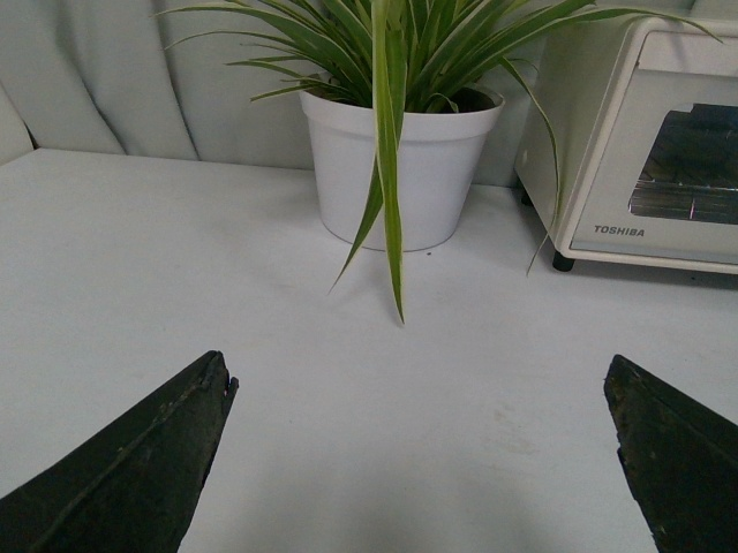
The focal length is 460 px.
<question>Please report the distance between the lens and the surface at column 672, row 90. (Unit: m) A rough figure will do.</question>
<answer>0.30 m</answer>
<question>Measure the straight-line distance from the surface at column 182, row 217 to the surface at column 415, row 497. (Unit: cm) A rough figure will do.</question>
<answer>37 cm</answer>
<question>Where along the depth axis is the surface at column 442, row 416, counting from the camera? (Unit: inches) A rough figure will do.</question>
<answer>11 in</answer>
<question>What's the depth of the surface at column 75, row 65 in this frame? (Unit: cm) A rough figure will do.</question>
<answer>54 cm</answer>
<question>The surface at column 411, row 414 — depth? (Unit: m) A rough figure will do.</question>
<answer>0.28 m</answer>
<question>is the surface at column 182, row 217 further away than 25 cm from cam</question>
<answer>yes</answer>
